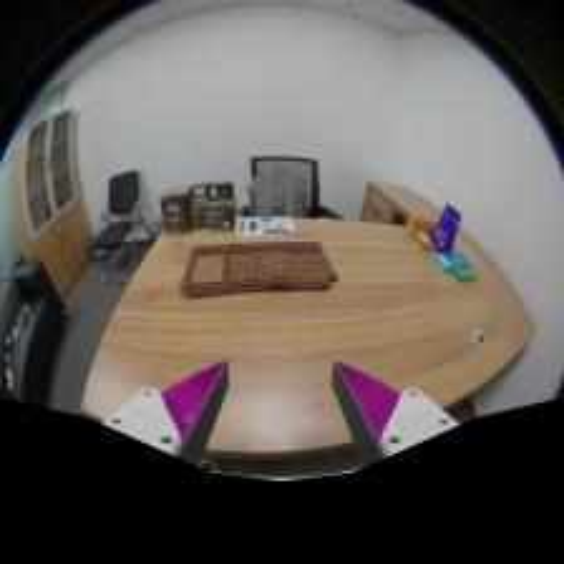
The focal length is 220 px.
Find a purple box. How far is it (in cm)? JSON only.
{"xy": [449, 227], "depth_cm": 64.7}
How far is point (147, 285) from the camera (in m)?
0.488
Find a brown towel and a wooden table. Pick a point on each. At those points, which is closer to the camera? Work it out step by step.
Brown towel: at (260, 268), depth ~ 53.0 cm
Wooden table: at (303, 328), depth ~ 42.5 cm
Depths: 42.5 < 53.0
Closer to the camera: wooden table
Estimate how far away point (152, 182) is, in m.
1.542
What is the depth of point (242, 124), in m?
1.384
